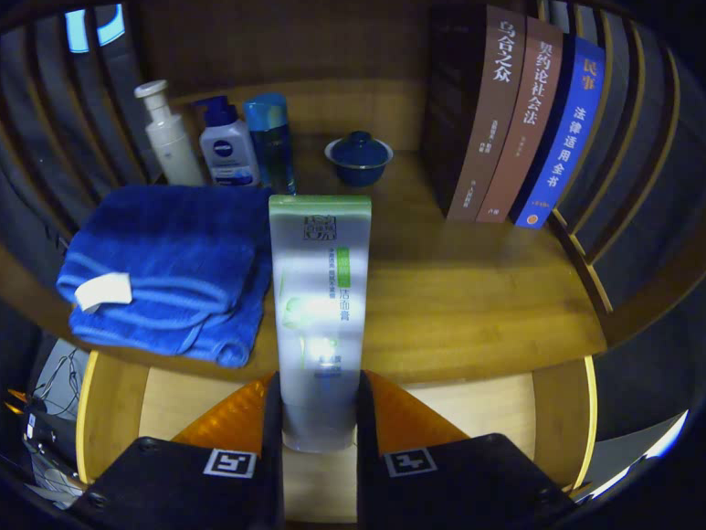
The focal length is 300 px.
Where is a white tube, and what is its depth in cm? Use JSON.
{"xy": [321, 225], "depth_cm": 10.0}
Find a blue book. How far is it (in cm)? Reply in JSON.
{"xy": [553, 164], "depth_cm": 21.3}
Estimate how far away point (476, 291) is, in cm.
24.4
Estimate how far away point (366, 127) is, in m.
0.382
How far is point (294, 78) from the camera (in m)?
0.319
